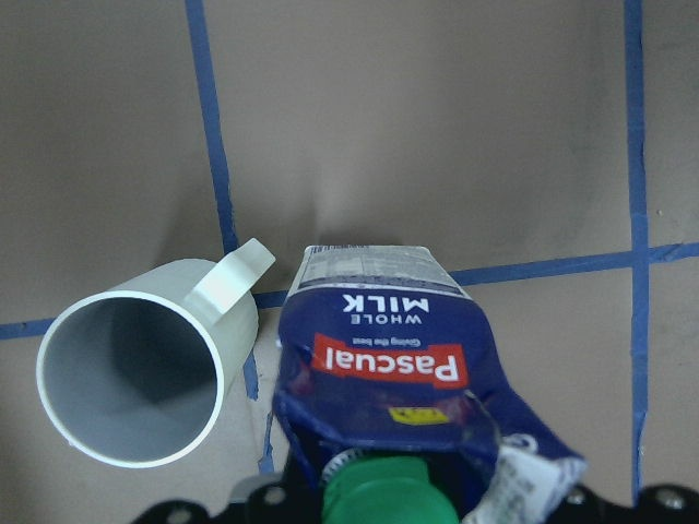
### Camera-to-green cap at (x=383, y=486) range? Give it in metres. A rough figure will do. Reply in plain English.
The camera is 0.11 meters from the green cap at (x=383, y=486).

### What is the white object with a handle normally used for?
Holding drinks

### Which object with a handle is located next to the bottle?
Mug

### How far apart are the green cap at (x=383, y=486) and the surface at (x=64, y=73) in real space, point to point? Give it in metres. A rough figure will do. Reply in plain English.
Looks like 0.29 meters.

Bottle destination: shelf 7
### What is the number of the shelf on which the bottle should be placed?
Shelf 7

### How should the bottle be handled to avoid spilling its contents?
Grip the bottle firmly without crushing it, and keep its cap closed and upright.

